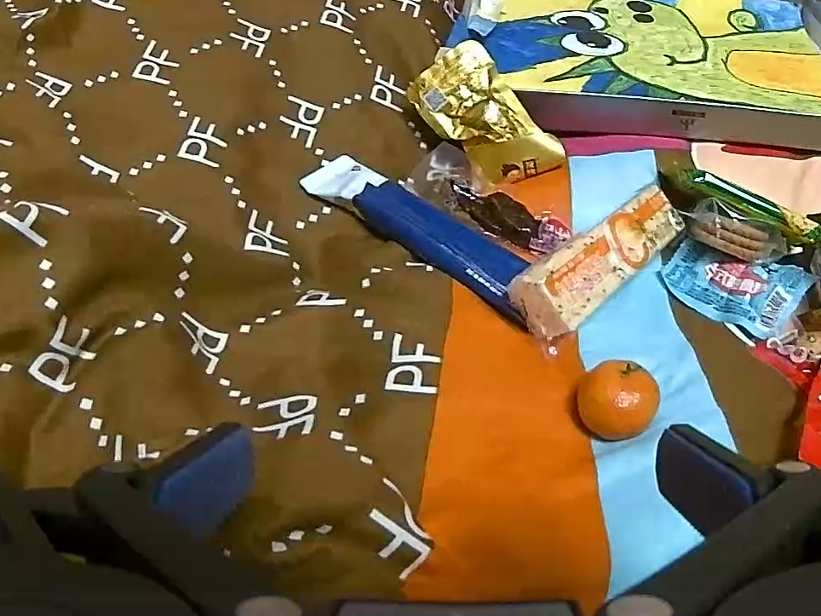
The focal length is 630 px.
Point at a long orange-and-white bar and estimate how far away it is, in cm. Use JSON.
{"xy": [598, 270], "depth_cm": 32.6}
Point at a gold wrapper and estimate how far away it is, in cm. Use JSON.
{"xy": [473, 106], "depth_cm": 41.0}
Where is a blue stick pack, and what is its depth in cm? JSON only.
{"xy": [433, 231], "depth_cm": 36.2}
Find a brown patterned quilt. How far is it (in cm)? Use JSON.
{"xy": [66, 196], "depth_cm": 24.2}
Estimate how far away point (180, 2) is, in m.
0.39
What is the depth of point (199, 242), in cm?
29.1
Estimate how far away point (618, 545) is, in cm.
22.5
